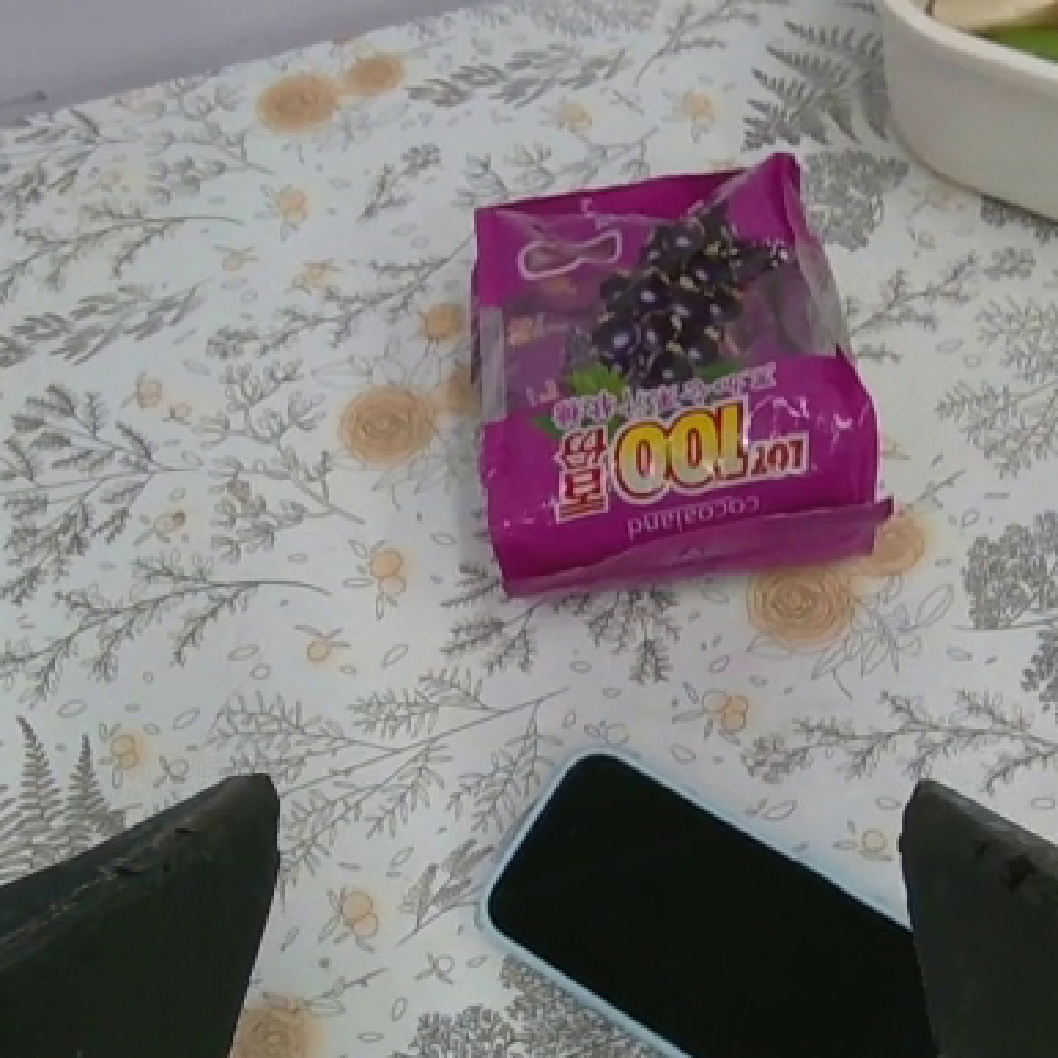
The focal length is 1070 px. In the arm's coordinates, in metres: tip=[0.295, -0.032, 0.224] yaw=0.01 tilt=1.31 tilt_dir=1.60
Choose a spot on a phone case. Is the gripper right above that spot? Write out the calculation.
Phone case: pixel (601, 1007)
Where the gripper would land: (637, 1007)
Offset right in the picture ≈ -0.011 m
Offset up in the picture ≈ 0.000 m
Picture right, in the arm's axes = (cos(yaw), sin(yaw)) = (cos(0.01), sin(0.01)) = (1.000, 0.010)
Picture up, in the arm's axes = (-sin(yaw), cos(yaw)) = (-0.010, 1.000)
Move = offset right · picture right + offset up · picture up = -0.011 · (1.000, 0.010) + 0.000 · (-0.010, 1.000) = (-0.011, 0.000) m
Target = tip + move = (0.295, -0.032) + (-0.011, 0.000) = (0.284, -0.032) m
Distance to move = √((-0.011)² + 0.000²) = 0.011 m
Lined up (within 0.02 m)? 0.011 < 0.02, so yes
